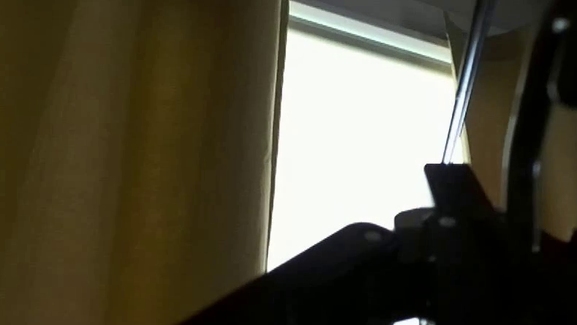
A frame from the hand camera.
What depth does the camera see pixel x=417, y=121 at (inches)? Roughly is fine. ~50 inches
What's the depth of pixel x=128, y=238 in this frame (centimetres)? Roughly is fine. ~74 centimetres
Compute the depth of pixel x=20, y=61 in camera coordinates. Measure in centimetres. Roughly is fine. ~75 centimetres
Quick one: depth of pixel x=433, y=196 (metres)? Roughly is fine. ~0.14 metres
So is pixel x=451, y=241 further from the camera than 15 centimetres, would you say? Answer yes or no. no
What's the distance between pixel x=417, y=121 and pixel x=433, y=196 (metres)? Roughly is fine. ~1.15 metres
